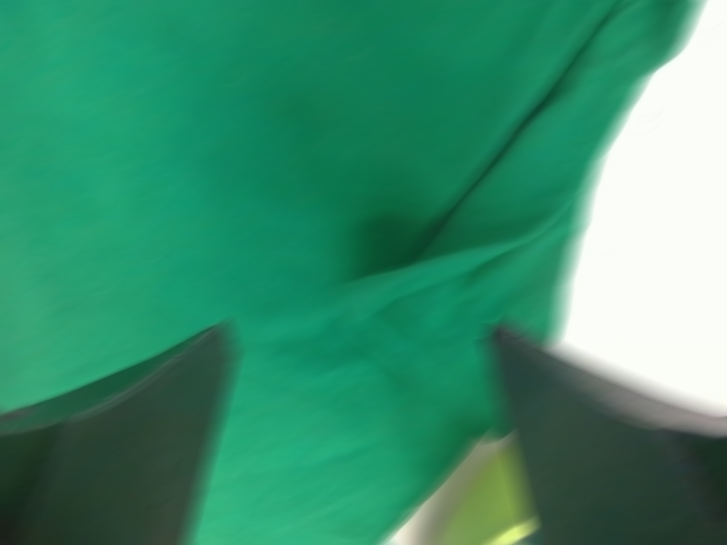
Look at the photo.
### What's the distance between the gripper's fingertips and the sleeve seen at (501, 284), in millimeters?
127

